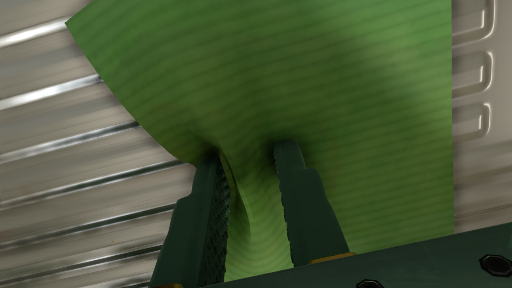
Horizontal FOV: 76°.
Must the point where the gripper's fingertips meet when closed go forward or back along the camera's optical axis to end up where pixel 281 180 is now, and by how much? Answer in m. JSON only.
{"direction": "back", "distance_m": 0.035}

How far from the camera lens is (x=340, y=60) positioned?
0.436ft

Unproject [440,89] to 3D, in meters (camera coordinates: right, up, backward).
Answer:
(0.078, 0.023, -0.139)

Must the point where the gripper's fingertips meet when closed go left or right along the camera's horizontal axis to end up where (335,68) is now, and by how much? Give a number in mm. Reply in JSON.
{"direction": "right", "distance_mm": 35}

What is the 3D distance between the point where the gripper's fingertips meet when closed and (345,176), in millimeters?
45

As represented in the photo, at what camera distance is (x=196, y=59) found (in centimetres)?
11.9

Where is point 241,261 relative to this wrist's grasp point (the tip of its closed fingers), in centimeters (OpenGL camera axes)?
(-0.5, -4.6, -0.6)

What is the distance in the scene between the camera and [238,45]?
12.7cm

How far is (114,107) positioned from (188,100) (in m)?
0.041

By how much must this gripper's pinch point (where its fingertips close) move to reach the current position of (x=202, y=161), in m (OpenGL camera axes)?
(-0.022, 0.003, 0.006)

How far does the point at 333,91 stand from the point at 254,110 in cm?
3.4

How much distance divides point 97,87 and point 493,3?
6.51 inches

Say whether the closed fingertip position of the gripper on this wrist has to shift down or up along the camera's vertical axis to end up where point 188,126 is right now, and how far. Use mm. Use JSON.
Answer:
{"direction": "up", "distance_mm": 18}

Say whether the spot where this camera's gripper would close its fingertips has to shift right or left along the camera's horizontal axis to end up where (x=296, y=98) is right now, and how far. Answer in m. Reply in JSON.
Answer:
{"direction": "right", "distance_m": 0.019}

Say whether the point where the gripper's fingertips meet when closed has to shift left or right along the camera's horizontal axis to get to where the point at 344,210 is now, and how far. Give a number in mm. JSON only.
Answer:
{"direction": "right", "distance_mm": 46}

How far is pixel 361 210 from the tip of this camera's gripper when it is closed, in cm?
6.1

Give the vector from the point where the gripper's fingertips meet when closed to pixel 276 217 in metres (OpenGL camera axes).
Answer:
(0.012, -0.024, -0.003)

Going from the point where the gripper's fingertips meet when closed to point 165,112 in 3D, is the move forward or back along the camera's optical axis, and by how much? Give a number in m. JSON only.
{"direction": "back", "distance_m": 0.020}

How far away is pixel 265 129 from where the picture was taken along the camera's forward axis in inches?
5.68

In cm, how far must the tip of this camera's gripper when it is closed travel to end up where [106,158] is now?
6.7
